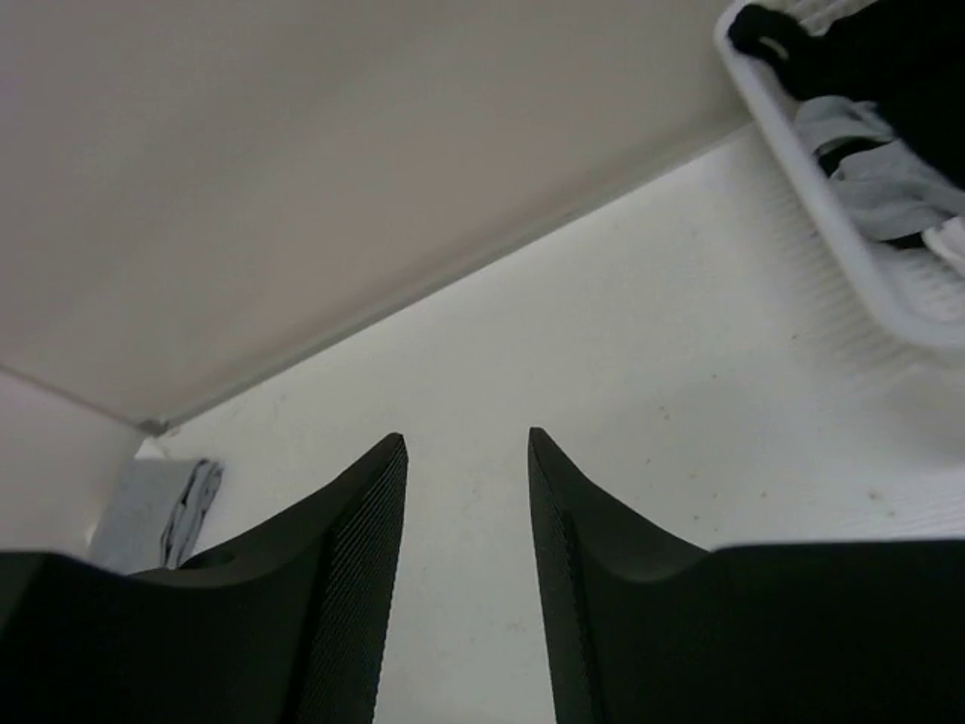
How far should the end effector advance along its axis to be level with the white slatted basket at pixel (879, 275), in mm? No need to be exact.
approx. 144 mm
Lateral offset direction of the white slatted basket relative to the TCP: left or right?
right
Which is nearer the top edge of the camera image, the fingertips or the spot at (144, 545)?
the fingertips
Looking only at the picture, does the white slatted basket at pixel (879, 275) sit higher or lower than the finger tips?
higher
